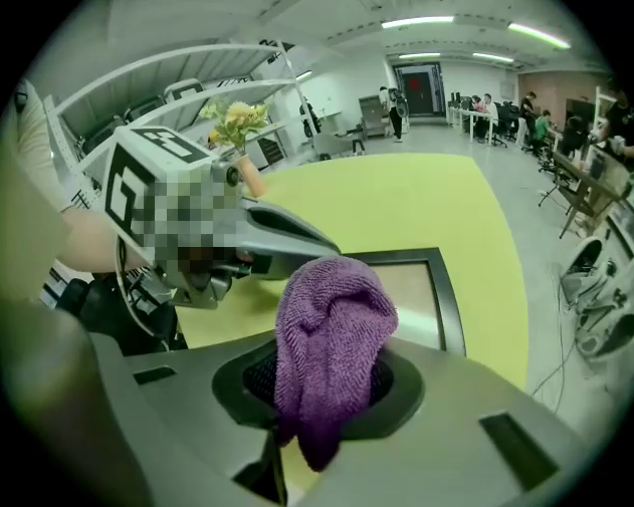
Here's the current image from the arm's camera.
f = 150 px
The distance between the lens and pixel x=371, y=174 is 0.308 m.
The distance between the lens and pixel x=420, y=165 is 0.276 m.
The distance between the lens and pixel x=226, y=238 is 0.091 m.
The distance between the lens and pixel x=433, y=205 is 0.186 m.
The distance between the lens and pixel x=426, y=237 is 0.157 m.
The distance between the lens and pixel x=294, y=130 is 1.796 m.
